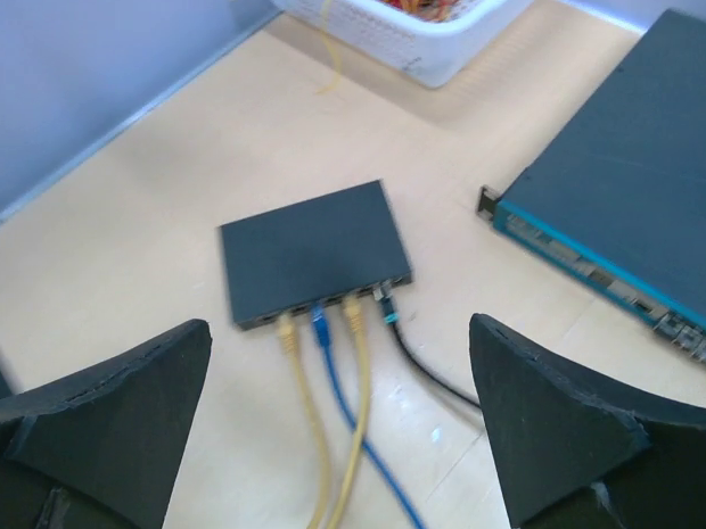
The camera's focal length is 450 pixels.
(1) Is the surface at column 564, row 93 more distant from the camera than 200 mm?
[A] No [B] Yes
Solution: [B]
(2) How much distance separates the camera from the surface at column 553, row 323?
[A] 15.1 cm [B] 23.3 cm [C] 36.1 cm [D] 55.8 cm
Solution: [C]
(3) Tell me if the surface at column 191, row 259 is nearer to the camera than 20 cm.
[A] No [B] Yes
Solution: [A]
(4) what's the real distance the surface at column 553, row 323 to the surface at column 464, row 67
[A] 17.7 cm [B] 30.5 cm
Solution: [B]
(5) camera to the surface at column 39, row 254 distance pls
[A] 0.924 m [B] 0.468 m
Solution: [B]
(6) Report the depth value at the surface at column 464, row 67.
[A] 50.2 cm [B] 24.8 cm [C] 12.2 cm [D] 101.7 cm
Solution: [A]
